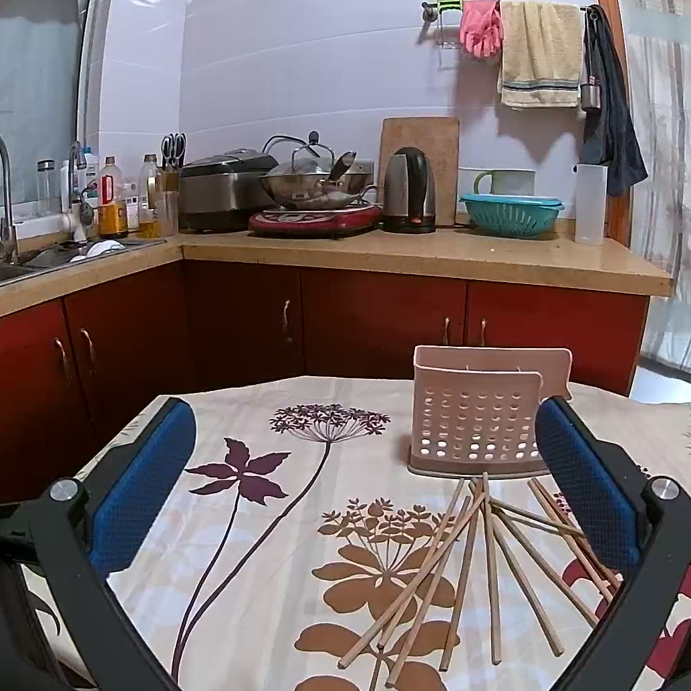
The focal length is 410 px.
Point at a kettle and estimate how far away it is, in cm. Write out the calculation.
Location: (409, 210)
Edge pixels: (383, 190), (434, 190)
Span in the image = 434 - 383 = 51 px
True span ≈ 14.1 cm
Depth = focal length * true span / span in the image = 410 * 14.1 / 51 = 113.4 cm
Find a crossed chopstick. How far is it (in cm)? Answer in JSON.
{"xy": [498, 514], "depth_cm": 37.7}
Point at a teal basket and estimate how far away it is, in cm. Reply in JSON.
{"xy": [498, 216], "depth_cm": 102.2}
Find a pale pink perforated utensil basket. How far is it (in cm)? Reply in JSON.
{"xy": [476, 397], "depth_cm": 41.6}
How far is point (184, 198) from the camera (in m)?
1.151
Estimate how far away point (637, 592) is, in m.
0.041
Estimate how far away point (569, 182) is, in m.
1.160
